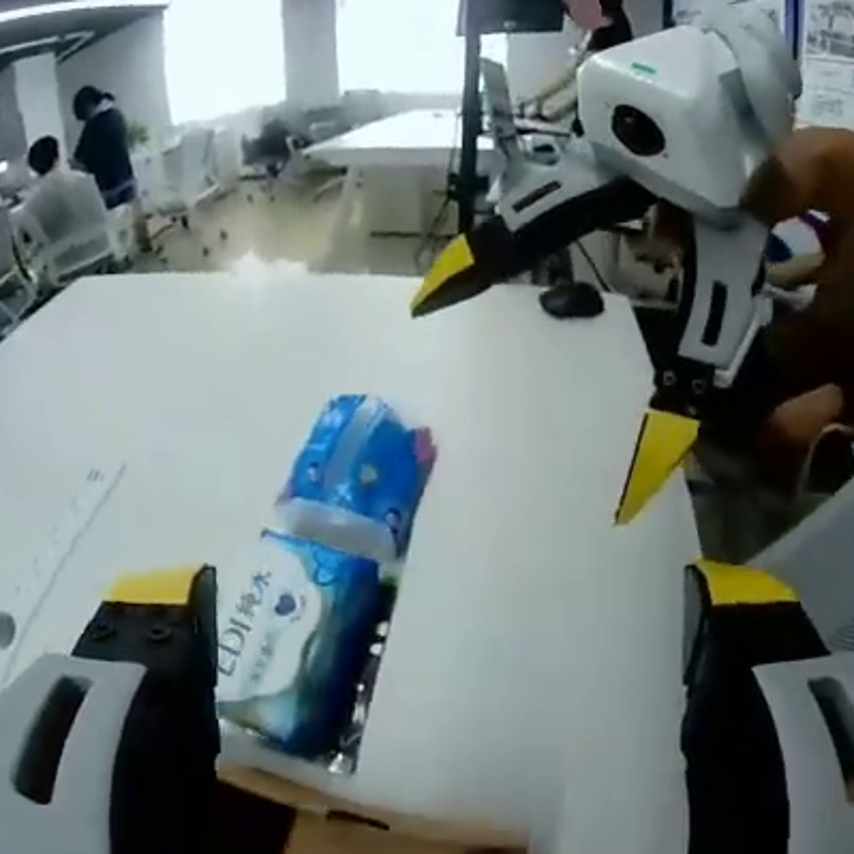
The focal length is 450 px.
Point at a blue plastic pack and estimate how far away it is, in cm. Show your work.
Position in the image: (364, 467)
Edge pixels: (300, 454), (420, 492)
Apparent size = sqrt((420 - 300)^2 + (492 - 454)^2) = 126 px
True size ≈ 10.4 cm
Distance from the camera = focal length * true size / apparent size = 450 * 10.4 / 126 = 37.1 cm
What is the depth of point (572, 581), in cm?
31.4
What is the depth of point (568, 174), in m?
0.193
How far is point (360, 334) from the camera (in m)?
0.582
